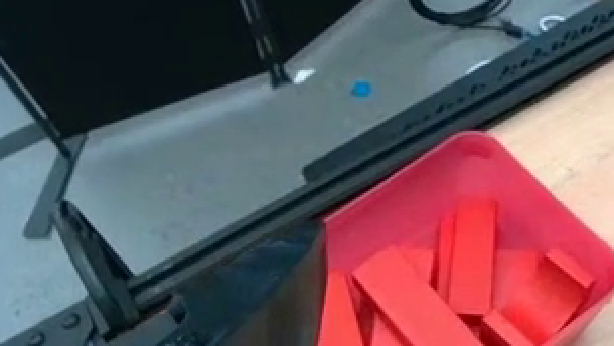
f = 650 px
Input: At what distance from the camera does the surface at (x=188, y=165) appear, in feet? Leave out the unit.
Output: 5.2
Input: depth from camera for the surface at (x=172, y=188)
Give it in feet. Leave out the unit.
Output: 5.1
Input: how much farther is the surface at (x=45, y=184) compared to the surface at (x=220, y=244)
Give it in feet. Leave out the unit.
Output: 4.0
